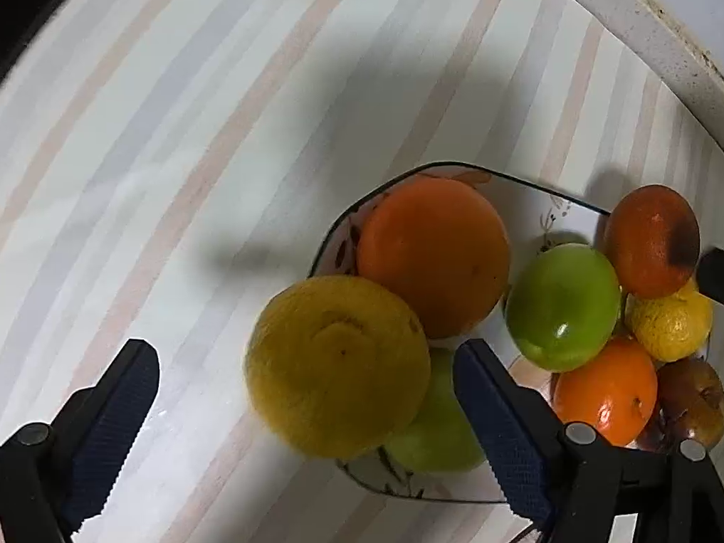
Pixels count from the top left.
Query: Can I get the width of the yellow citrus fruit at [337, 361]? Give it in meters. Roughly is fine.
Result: about 0.06 meters
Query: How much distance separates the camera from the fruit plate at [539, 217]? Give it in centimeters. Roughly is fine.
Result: about 20 centimeters
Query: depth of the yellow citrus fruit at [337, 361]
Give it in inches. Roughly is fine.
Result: about 5 inches
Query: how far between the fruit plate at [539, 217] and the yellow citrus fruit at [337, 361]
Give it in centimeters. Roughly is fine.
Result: about 14 centimeters
